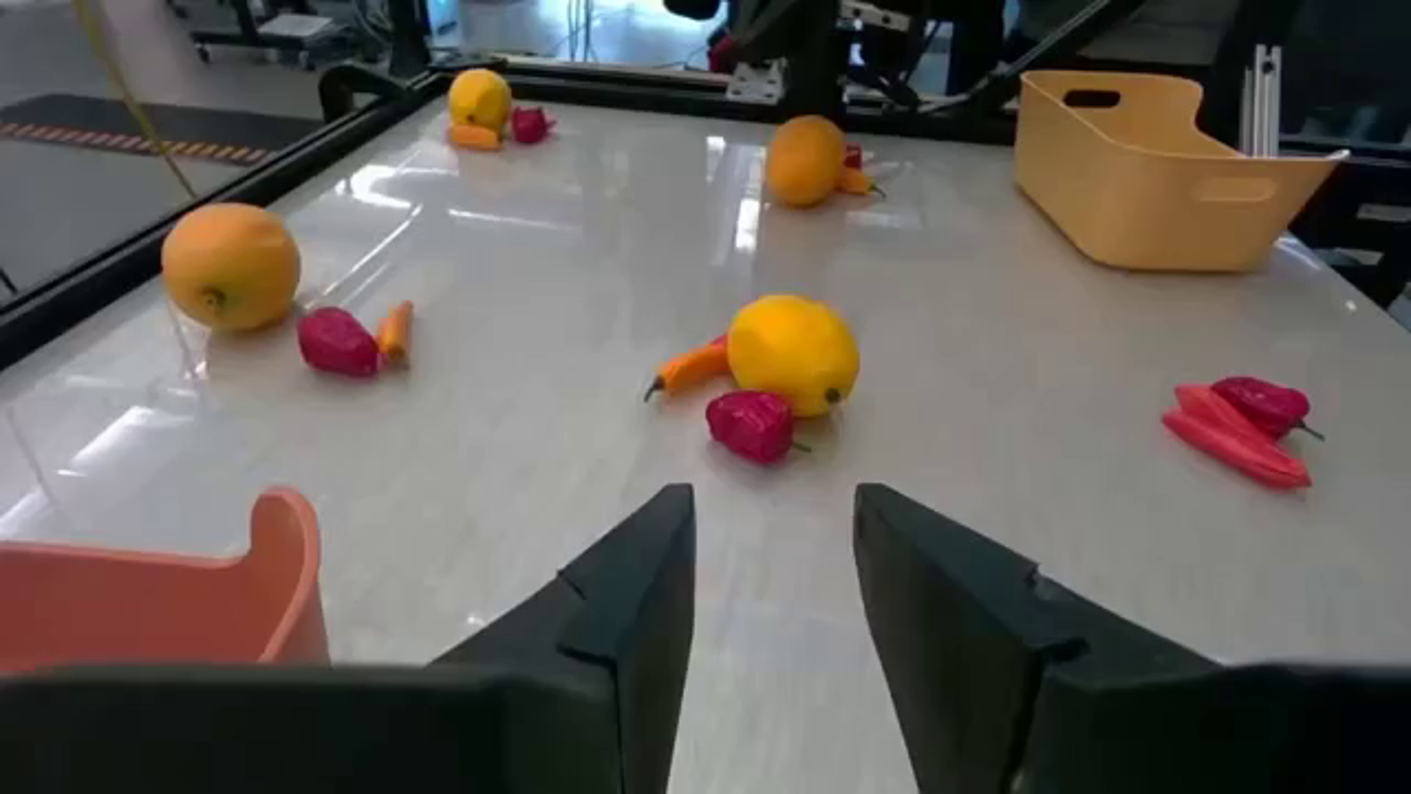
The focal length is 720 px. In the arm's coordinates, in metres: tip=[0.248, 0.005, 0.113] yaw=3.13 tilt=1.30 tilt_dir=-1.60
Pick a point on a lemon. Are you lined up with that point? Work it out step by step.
Lemon: at (790, 349)
Where the gripper would land if lowered straight down: below the image
Gap right in the image ≈ 0.028 m
Gap up in the image ≈ 0.179 m
Image right, in the arm's axes = (cos(yaw), sin(yaw)) = (cos(3.13), sin(3.13)) = (-1.000, 0.012)
Image up, in the arm's axes = (-sin(yaw), cos(yaw)) = (-0.012, -1.000)
Move = gap right × image right + gap up × image up = 0.028 × (-1.000, 0.012) + 0.179 × (-0.012, -1.000) = (-0.030, -0.179) m
Goal = tip + move = (0.248, 0.005) + (-0.030, -0.179) = (0.218, -0.174) m
Distance to move = √((-0.030)² + (-0.179)²) = 0.181 m
Lined up (within 0.02 m)? 0.181 ≥ 0.02, so no
